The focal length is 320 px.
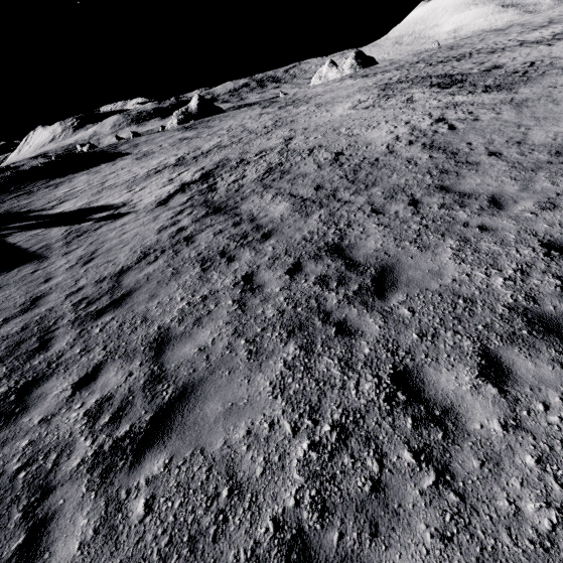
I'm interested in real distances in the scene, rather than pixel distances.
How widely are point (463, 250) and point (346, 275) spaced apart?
91.4 inches

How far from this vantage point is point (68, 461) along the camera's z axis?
4.07m

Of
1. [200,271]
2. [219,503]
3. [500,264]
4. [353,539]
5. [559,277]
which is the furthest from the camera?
[200,271]

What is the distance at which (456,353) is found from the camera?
13.5 feet

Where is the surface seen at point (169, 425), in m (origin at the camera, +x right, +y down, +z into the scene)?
(-1.38, 1.78, 4.16)

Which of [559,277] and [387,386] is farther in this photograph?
[559,277]

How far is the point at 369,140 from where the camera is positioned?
15854 mm

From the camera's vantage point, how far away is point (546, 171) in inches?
315

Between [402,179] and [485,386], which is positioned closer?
[485,386]

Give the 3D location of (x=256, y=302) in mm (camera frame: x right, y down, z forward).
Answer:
(-465, 387, 6160)

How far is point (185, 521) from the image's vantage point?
125 inches

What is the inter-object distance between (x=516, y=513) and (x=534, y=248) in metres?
4.72

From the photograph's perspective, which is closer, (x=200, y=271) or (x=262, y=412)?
(x=262, y=412)

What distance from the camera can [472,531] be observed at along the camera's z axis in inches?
101

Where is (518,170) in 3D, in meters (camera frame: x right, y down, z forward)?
(6.57, -3.08, 8.49)

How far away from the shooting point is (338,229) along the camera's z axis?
8.31 meters

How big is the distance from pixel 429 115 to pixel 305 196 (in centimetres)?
1132

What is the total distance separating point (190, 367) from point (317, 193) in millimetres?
7973

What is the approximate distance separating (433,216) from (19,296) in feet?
36.2

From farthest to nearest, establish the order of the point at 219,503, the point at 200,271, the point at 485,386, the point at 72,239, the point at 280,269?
the point at 72,239, the point at 200,271, the point at 280,269, the point at 485,386, the point at 219,503

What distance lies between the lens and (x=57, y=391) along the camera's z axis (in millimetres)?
5260

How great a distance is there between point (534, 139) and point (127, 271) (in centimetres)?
1337

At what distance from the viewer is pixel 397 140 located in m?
14.4
